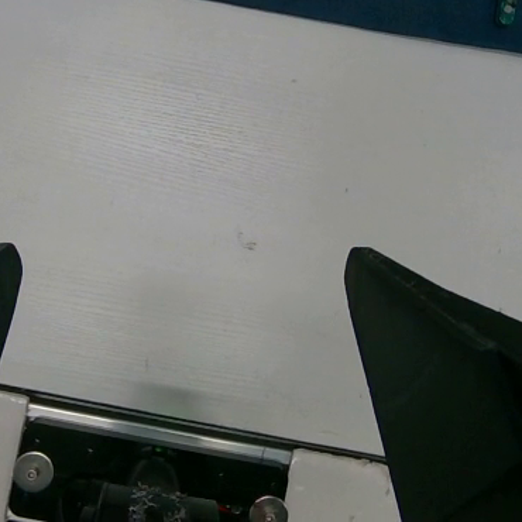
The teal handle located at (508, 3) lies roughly 40.1cm from the fingertips.
